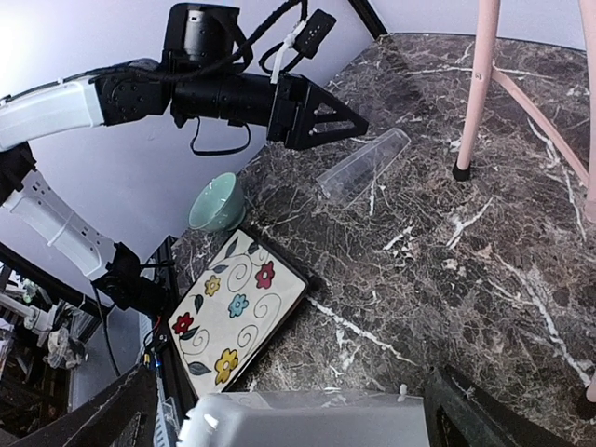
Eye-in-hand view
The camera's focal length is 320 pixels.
Prompt: How far away does the point at (188,266) sit from the point where this was shot?
a: 84.3 cm
b: 58.4 cm
Response: b

Prompt: How far away does the point at (397,17) sit from the point where this was shot?
a: 59.0 cm
b: 26.9 cm
Response: a

Prompt: How far away does the point at (224,54) sit from the point where this was shot?
a: 59.2 cm
b: 13.2 cm
c: 125.5 cm
d: 27.9 cm
Response: d

Prompt: How far away does the point at (303,239) sit from the point where this was shot?
a: 42.4 cm
b: 337.7 cm
c: 169.1 cm
d: 84.7 cm
Response: a

Prompt: How far away does the point at (231,368) sit from the point where this was shot?
a: 62.6 cm
b: 110.6 cm
c: 35.4 cm
d: 20.0 cm
Response: c

Prompt: How far away does the point at (58,410) sit from the point where this was shot?
a: 115.3 cm
b: 55.8 cm
c: 492.3 cm
d: 238.2 cm
Response: d

Prompt: I'm checking: the point at (352,330) further than 20 cm from the camera?
a: Yes
b: No
Response: a

